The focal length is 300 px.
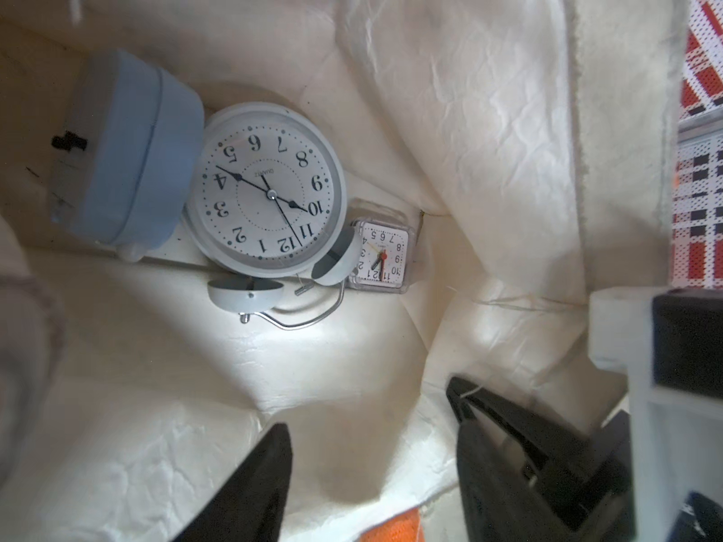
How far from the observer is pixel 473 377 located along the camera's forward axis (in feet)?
0.611

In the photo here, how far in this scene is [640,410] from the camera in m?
0.103

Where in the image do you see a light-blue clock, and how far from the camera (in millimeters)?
[132,154], 147 millimeters

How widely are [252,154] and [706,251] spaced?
81.3cm

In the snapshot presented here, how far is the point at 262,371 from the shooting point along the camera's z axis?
24.7cm

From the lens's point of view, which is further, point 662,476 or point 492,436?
point 492,436

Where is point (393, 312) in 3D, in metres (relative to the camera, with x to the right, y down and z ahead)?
(0.033, 0.038, 0.299)

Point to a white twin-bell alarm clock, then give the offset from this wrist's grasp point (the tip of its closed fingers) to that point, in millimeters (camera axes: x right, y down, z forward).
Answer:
(269, 190), offset (-65, -100, 112)

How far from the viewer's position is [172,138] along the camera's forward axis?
6.16 inches

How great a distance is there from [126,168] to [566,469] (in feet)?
0.773

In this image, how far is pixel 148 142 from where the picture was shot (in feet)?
0.491

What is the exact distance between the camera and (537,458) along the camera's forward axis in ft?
0.461

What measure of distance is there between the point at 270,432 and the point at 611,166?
158 mm

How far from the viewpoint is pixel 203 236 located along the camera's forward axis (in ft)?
0.641

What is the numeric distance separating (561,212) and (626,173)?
0.093 feet

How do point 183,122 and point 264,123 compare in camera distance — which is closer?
point 183,122

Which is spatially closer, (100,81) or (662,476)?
(662,476)

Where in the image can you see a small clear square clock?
[382, 258]

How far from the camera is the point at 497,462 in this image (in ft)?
0.245

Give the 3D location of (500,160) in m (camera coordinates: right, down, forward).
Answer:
(0.071, -0.053, 0.151)
